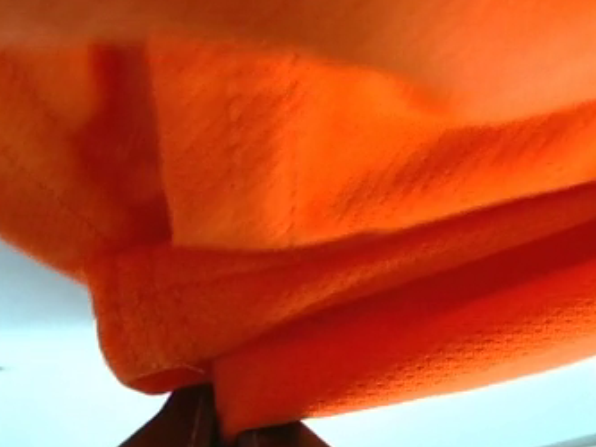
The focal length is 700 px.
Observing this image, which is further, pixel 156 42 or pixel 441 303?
pixel 441 303

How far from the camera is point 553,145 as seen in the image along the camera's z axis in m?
0.107

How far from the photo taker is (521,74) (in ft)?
0.297

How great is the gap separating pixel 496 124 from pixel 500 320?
0.032m

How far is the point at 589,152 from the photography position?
0.108 m

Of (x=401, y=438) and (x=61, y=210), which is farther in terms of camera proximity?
(x=401, y=438)

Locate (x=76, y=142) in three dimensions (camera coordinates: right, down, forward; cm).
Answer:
(-3.1, -1.1, 9.4)

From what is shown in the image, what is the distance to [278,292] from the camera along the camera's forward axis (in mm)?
112

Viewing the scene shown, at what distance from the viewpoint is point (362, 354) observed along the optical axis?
112 mm

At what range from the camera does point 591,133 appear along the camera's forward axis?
4.20 inches

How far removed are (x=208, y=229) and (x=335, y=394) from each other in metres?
0.033

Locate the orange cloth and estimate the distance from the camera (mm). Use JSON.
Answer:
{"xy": [374, 206], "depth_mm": 105}

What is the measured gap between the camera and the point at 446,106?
0.095 metres

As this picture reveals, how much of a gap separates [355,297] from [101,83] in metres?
0.054

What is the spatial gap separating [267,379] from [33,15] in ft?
0.207

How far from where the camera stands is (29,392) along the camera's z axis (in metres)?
0.170

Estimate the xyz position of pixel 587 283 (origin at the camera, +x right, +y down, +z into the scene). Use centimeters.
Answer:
(4.6, 1.0, 11.7)

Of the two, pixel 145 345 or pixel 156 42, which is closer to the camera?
pixel 156 42
